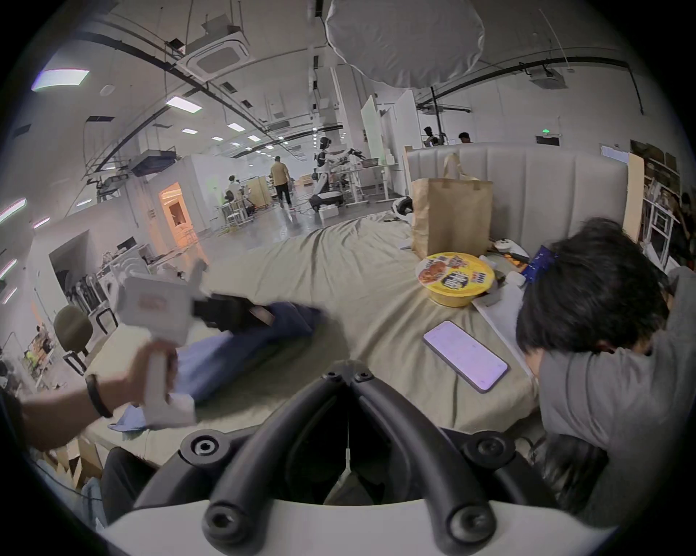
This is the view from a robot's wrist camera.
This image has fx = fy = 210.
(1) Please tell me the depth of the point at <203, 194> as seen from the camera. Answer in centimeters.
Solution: 545.0 centimeters
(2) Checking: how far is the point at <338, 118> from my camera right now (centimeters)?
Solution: 584.7 centimeters
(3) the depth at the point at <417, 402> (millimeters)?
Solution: 267 millimeters
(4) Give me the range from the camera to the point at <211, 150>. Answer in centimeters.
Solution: 542.9 centimeters
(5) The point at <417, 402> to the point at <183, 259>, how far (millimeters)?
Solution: 5705 millimeters
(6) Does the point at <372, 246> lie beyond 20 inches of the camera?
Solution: yes
